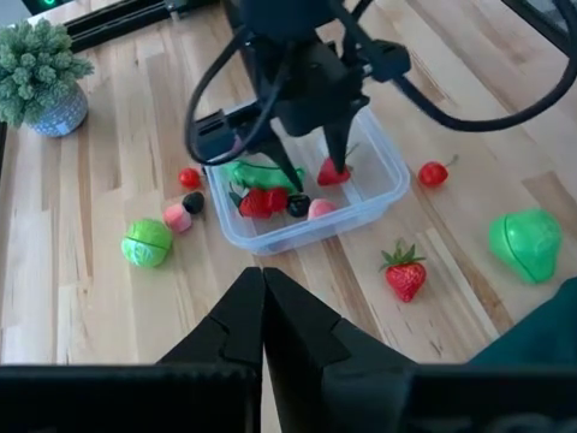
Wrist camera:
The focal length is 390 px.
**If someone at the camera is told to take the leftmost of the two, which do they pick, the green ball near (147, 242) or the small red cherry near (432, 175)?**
the green ball

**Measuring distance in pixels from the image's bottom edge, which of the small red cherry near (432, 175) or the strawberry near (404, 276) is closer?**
the strawberry

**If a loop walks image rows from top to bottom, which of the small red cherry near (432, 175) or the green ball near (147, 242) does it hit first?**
the small red cherry

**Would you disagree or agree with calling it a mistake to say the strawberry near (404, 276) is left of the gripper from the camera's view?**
agree

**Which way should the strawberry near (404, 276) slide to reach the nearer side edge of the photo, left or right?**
right

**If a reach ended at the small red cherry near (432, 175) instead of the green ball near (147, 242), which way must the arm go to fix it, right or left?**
left

